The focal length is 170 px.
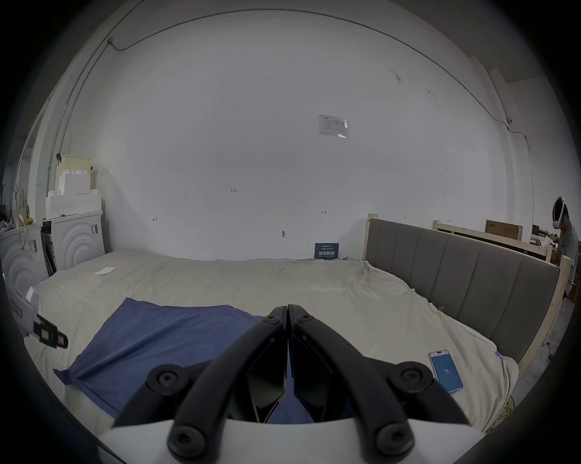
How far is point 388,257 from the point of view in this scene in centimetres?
83.9

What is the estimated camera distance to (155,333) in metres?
0.335

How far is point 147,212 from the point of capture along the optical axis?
1014 millimetres

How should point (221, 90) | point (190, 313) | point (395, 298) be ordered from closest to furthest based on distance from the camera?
point (190, 313)
point (395, 298)
point (221, 90)

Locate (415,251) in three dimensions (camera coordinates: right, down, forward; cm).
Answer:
(55.7, 8.4, 63.6)

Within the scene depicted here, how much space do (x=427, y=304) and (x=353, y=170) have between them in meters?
0.964

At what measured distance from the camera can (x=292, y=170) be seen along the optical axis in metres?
1.081

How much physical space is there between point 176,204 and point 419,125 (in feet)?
7.101

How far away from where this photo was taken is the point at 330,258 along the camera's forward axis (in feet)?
3.951

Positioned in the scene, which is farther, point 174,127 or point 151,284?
point 174,127

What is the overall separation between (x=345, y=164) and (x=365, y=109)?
533mm

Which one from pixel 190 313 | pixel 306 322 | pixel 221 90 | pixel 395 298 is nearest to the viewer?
pixel 306 322

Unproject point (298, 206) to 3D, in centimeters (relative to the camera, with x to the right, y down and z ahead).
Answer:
(5.1, -17.2, 112.5)

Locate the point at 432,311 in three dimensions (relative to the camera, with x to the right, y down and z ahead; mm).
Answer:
(508, 285, 433)

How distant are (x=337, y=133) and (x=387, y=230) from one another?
0.746 metres

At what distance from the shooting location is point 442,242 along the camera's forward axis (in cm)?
48.7

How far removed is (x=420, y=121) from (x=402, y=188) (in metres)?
0.768

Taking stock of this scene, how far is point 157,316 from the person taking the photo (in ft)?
1.365

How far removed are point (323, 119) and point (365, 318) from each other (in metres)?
1.217

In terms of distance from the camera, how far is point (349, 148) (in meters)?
1.090

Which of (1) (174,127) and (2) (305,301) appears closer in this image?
(2) (305,301)

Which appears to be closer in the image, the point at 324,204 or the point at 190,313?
the point at 190,313

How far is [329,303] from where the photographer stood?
0.606 metres
